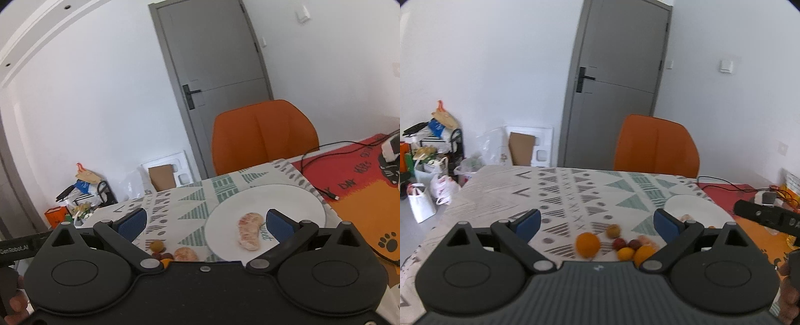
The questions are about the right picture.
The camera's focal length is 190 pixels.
Q1. Depth check: which is nearer the camera, the small yellowish fruit at column 613, row 230 or pixel column 461, row 152?
A1. The small yellowish fruit at column 613, row 230.

Q2. camera distance: pixel column 707, row 71 less than the worktop at column 560, row 195?
A2. No.

Q3. how far is the small yellowish fruit at column 613, row 230 from pixel column 461, row 152 in real life
A3. About 180.2 cm.

